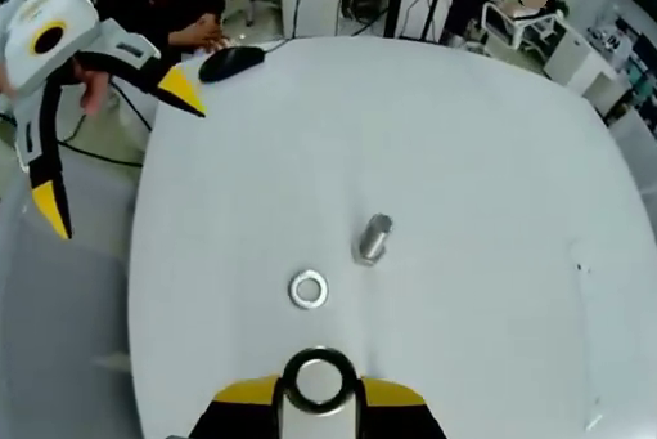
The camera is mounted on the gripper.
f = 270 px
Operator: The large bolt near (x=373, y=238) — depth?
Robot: Roughly 21.2 cm.
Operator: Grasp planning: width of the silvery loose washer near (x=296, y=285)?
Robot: I'd estimate 3.7 cm.
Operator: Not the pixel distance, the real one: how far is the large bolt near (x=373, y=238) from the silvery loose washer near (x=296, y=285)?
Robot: I get 8.4 cm.
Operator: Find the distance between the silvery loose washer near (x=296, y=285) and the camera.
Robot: 25.0 cm or so.
